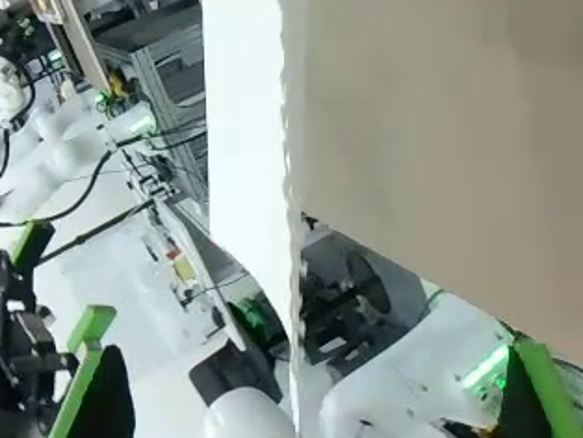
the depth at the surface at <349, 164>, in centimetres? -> Approximately 64.4 centimetres.
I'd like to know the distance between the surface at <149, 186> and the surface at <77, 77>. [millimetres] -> Roughly 557 millimetres in a straight line.
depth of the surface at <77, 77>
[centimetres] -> The depth is 267.3 centimetres.
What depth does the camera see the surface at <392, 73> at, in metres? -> I'd estimate 0.486 metres.
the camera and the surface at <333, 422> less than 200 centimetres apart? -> yes
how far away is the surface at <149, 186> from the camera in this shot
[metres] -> About 2.685 metres.
